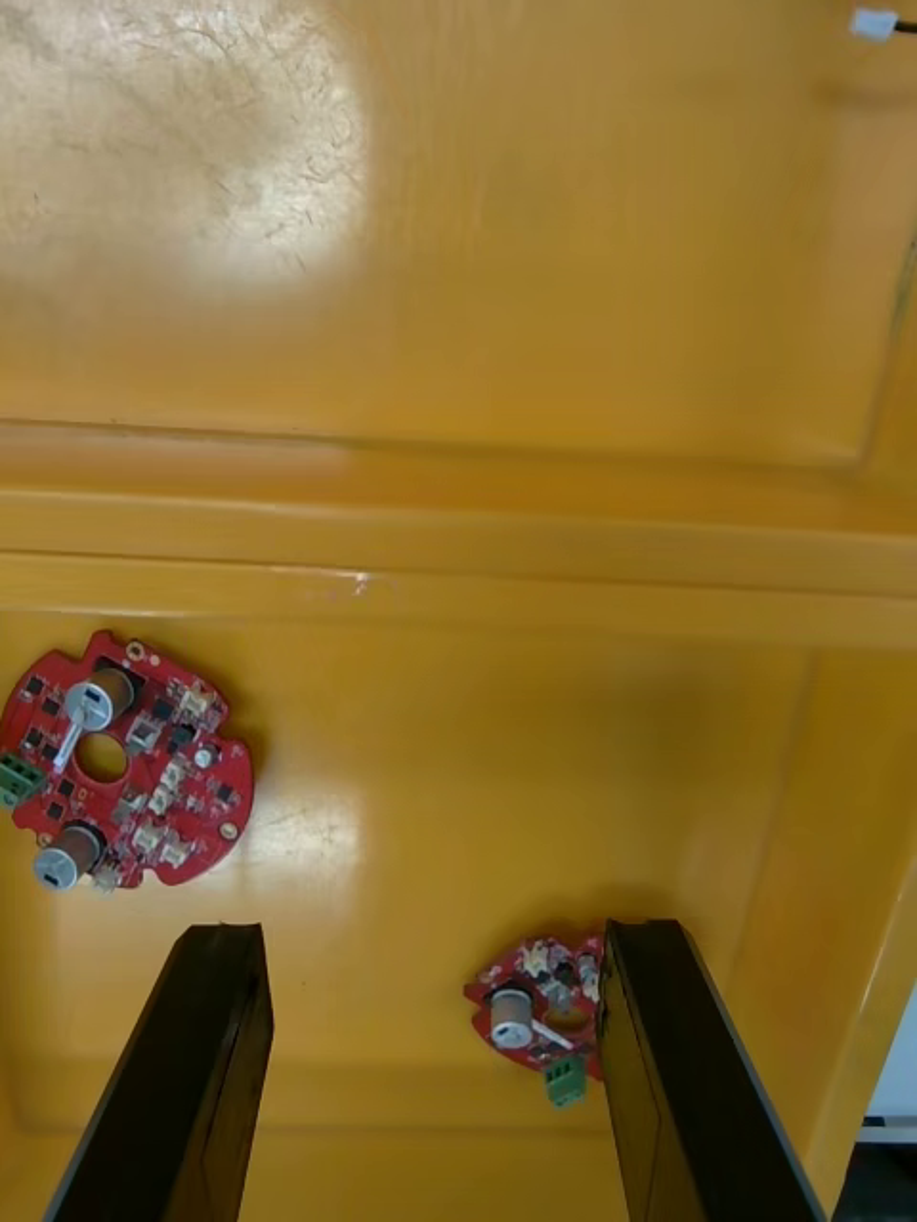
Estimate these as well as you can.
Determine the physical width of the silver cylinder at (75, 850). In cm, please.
1.5

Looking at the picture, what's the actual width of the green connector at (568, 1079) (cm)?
1.7

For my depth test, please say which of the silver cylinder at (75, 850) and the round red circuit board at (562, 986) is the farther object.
round red circuit board

